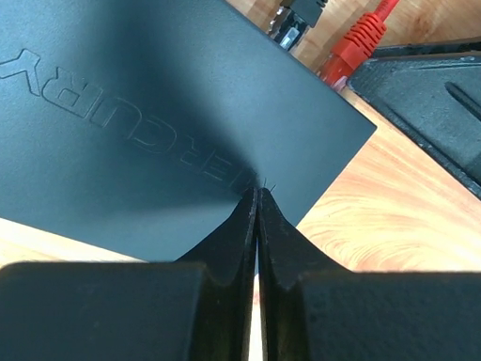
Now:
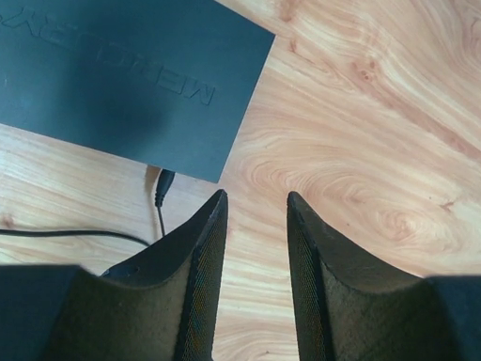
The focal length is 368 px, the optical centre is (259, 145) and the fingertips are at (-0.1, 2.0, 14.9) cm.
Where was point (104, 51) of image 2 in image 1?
[139, 126]
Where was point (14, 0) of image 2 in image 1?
[9, 37]
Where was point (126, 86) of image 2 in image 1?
[162, 175]
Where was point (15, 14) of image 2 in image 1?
[8, 59]
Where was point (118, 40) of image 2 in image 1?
[161, 111]
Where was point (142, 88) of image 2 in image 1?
[183, 178]
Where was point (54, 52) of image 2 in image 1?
[62, 120]
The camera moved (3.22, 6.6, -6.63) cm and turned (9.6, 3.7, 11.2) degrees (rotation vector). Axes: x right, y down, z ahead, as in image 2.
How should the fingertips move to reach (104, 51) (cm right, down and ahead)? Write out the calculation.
In image 1: (139, 126)
Lens distortion: small
Without the rotation = (139, 126) rotated by (-9.6, -3.7, -11.2) degrees = (115, 215)
Shift in y = 215 - 51 = 164 px
Pixels from centre = 215 - 145 = 70 px
Depth = (focal length · move down - pixels from centre · move ahead) / shift = (368 · 6.6 - 70 · (-6.63)) / 164 = (2428.8 - (-464.1)) / 164 = 2892.9 / 164 = 17.6 cm
Right of the camera = (x - centre x) · depth / focal length = (104 - 259) · 17.6 / 368 = -7.4 cm
Down from the camera = (y - centre y) · depth / focal length = (51 - 145) · 17.6 / 368 = -4.5 cm
From the fingertips = (right, down, depth) - fingertips = (-7.4, -4.5, 17.6) - (-0.1, 2.0, 14.9) = (-7.3, -6.5, 2.7) cm
Would closing now pinch that exact spot? no
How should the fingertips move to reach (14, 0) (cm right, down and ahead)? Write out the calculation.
In image 1: (9, 37)
Lens distortion: small
Without the rotation = (9, 37) rotated by (-9.6, -3.7, -11.2) degrees = (-32, 151)
Shift in y = 151 - 0 = 151 px
Pixels from centre = 151 - 145 = 6 px
Depth = (focal length · move down - pixels from centre · move ahead) / shift = (368 · 6.6 - 6 · (-6.63)) / 151 = (2428.8 - (-39.78)) / 151 = 2468.58 / 151 = 16.3 cm
Right of the camera ≈ -11.0 cm
Down from the camera ≈ -6.6 cm
From the fingertips = (right, down, depth) - fingertips = (-11.0, -6.6, 16.3) - (-0.1, 2.0, 14.9) = (-10.9, -8.6, 1.4) cm
Would closing now pinch that exact spot? no
